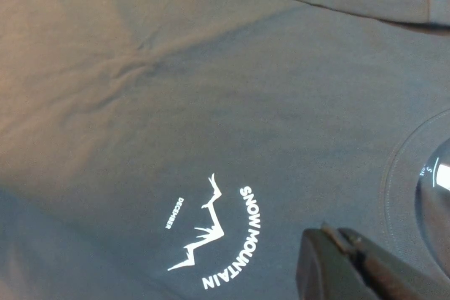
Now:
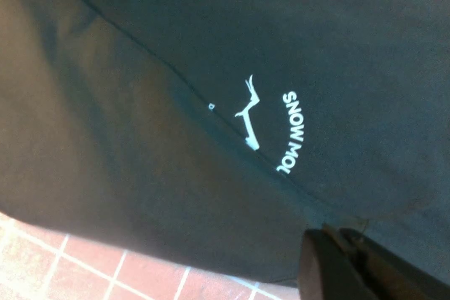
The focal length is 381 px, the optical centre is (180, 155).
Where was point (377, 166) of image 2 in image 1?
hidden
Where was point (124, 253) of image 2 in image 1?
out of view
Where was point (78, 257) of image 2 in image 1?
out of view
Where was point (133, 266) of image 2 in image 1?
out of view
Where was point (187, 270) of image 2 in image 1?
out of view
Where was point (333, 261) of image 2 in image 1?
on the gripper
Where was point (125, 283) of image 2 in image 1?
out of view
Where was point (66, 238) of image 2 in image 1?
out of view
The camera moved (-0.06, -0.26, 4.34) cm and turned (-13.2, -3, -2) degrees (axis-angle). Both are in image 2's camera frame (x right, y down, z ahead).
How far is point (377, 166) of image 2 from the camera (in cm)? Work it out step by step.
In image 1: hidden, so can't triangulate
Depth ≈ 25.4 cm
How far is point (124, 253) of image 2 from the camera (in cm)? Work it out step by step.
In image 1: out of view, so can't triangulate
Depth ≈ 29.5 cm
